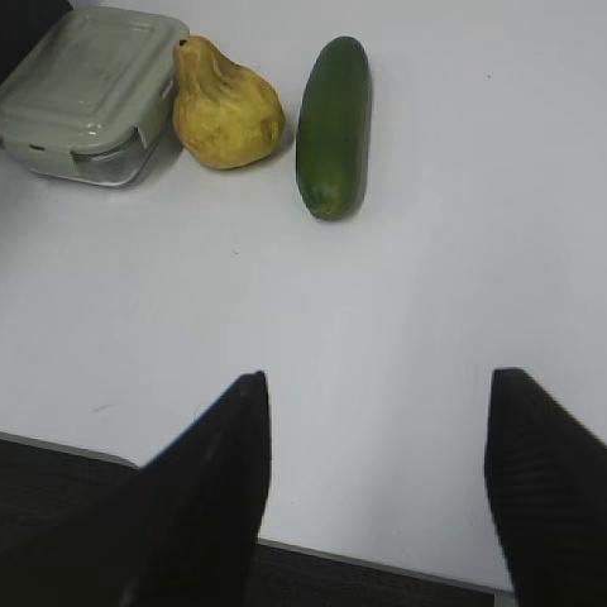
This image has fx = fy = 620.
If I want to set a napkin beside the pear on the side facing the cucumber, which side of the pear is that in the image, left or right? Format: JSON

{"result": "right"}

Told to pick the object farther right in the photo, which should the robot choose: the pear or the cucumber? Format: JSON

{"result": "the cucumber"}

